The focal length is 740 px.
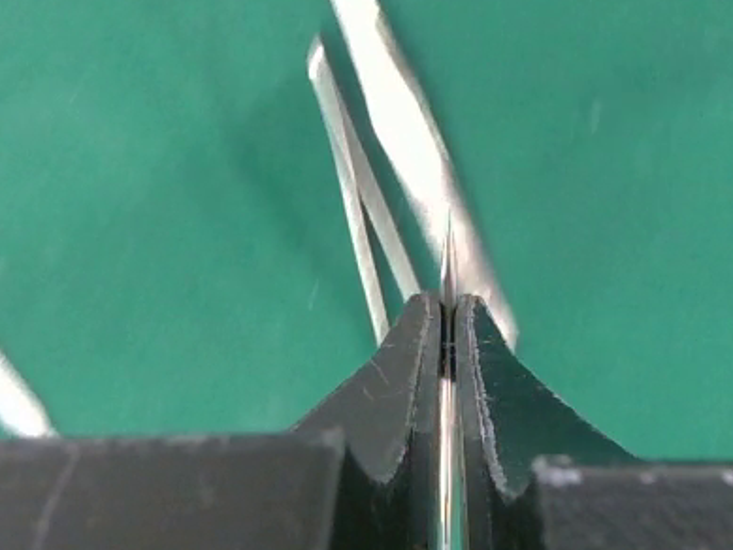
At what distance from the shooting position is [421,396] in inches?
3.71

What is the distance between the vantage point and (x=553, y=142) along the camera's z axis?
184mm

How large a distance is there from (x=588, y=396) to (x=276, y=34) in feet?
0.44

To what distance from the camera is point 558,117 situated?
0.593 ft

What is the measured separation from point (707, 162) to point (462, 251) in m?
0.07

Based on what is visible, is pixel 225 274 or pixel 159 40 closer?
pixel 159 40

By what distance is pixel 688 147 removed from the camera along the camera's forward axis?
17.9 cm

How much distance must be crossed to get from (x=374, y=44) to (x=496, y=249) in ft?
0.21

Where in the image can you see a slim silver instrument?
(445, 517)

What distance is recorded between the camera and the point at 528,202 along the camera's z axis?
193mm

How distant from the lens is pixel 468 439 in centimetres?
7.9

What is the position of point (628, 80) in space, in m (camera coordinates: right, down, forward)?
(0.064, -0.048, 0.174)

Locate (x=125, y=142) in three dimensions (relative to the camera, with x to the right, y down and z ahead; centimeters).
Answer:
(-6.3, -3.5, 20.3)

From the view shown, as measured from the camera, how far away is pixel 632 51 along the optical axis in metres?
0.17

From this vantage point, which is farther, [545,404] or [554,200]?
[554,200]

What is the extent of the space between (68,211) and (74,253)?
0.042ft

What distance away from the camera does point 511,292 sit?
206mm

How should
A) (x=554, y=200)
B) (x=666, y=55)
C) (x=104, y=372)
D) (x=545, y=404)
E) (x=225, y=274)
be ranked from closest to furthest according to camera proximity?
(x=545, y=404) < (x=666, y=55) < (x=554, y=200) < (x=225, y=274) < (x=104, y=372)
